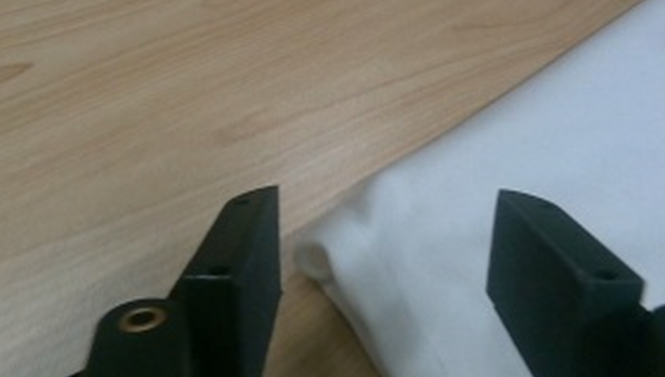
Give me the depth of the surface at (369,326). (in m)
In camera coordinates, the surface at (369,326) has a depth of 0.131 meters.
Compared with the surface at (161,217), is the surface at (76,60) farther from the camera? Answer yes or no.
Yes.
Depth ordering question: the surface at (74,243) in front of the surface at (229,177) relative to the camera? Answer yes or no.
Yes.
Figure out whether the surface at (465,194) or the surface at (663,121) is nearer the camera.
Of the two, the surface at (663,121) and the surface at (465,194), the one nearest the camera is the surface at (465,194).
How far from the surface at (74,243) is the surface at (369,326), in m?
The surface at (74,243) lies at a distance from the surface at (369,326) of about 0.080 meters.
